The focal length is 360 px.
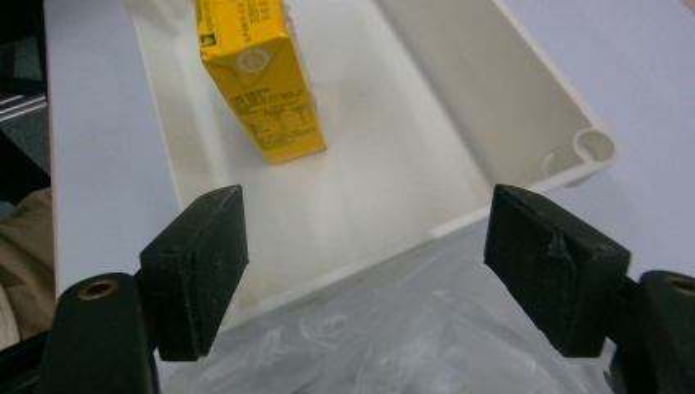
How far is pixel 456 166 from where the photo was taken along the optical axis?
0.227m

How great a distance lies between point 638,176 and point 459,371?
17.3 cm

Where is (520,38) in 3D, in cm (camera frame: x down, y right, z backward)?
(-7.7, 8.5, -17.3)

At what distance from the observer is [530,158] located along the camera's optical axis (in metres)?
0.192

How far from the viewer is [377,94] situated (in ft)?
0.851

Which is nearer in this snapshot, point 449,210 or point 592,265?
point 592,265

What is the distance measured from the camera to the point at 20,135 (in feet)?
3.576

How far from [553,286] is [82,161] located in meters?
0.310

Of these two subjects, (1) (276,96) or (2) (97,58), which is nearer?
(1) (276,96)

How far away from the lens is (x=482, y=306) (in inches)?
7.69

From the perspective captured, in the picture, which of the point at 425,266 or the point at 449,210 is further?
the point at 449,210

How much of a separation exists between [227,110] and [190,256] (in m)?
0.223

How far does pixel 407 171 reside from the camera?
9.09 inches

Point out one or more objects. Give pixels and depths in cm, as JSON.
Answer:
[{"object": "carton", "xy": [261, 77], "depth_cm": 16.9}, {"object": "crumpled bag", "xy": [394, 327], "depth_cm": 17.7}, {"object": "tray", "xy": [458, 105], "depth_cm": 23.8}]

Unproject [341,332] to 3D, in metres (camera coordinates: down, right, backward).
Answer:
(0.058, -0.002, -0.153)

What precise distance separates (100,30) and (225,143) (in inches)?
7.12

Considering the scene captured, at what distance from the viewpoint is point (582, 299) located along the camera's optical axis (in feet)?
0.225

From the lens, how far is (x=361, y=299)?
0.155m
